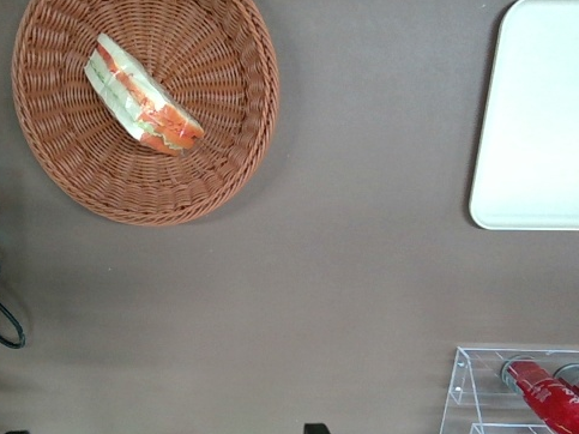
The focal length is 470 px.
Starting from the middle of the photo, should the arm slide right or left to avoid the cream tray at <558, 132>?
left

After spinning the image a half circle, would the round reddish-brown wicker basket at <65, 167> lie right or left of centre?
right

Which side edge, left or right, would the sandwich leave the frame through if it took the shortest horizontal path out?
left

